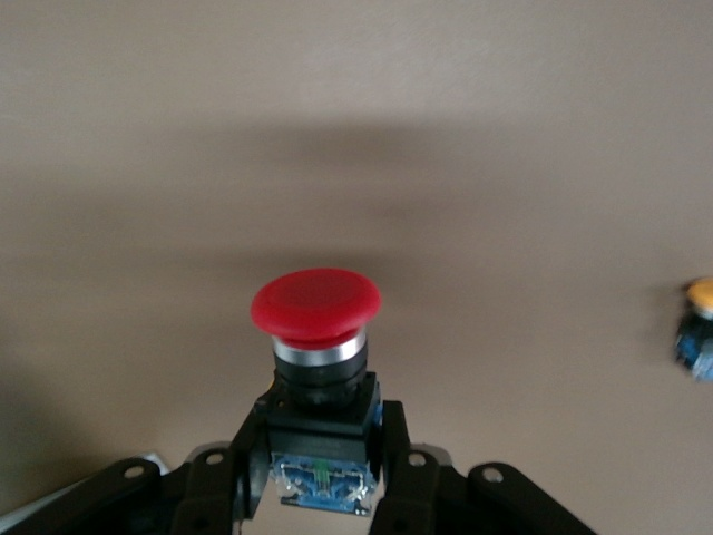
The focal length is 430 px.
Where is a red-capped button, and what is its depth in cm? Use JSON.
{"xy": [315, 309], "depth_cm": 12.4}
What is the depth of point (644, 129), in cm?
31.5
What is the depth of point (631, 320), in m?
0.37
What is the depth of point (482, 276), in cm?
36.2
